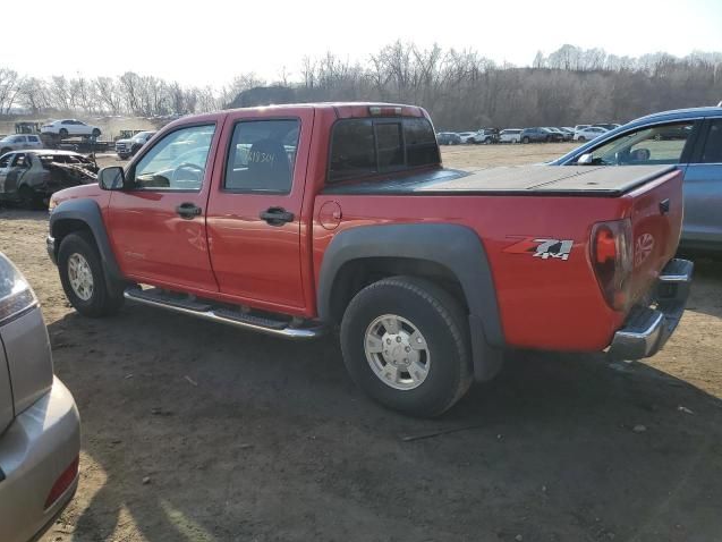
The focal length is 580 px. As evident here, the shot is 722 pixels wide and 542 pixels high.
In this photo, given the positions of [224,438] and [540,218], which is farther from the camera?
[224,438]

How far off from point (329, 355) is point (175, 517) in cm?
211

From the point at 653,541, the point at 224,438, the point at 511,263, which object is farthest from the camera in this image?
the point at 224,438

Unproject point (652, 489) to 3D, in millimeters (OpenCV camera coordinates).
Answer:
(1447, 1084, 2888)

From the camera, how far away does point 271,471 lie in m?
3.16

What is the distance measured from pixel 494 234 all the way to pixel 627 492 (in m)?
1.43

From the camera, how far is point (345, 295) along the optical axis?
12.8ft

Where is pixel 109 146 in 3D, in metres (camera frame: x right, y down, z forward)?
(-22.91, -11.30, 52.88)

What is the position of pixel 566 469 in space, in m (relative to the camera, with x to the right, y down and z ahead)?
(1.08, 1.05, 3.07)

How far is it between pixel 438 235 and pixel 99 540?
7.33ft

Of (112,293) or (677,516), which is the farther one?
(112,293)

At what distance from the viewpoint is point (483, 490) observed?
2.94m

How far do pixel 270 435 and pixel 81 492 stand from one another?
105cm

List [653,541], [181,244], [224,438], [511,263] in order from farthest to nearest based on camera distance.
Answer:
[181,244] → [224,438] → [511,263] → [653,541]

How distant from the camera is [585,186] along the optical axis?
3.01 m

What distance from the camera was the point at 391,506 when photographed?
284cm

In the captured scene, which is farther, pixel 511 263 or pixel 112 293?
pixel 112 293

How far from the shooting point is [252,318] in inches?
171

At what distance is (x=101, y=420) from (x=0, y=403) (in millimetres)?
1836

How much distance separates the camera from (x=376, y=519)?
9.01ft

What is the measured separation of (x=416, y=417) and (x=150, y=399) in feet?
6.16

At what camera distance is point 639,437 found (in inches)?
133

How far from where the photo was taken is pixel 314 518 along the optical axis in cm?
278
